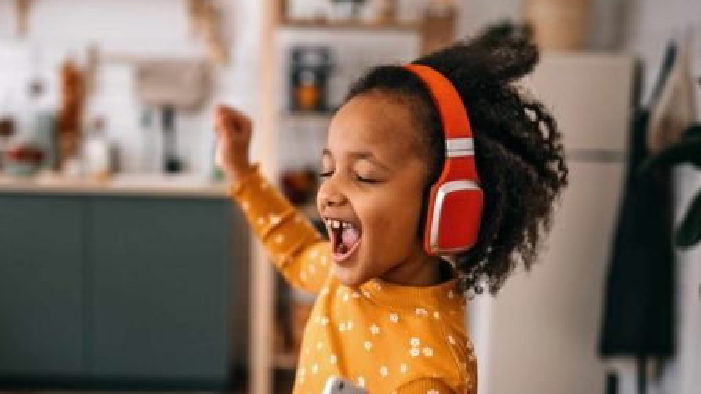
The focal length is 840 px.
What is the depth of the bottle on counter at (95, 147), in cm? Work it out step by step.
Edge pixels: (96, 116), (98, 179)
Actual size ≈ 29.1 cm
Size in pixels = √((98 - 96)² + (179 - 116)²) = 63 px
Distance = focal length · actual size / size in pixels = 840 · 29.1 / 63 = 388.0 cm
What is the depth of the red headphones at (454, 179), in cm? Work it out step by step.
Edge pixels: (434, 68), (454, 255)
Actual size ≈ 18.7 cm
Size in pixels = √((454 - 434)² + (255 - 68)²) = 188 px
Distance = focal length · actual size / size in pixels = 840 · 18.7 / 188 = 83.6 cm
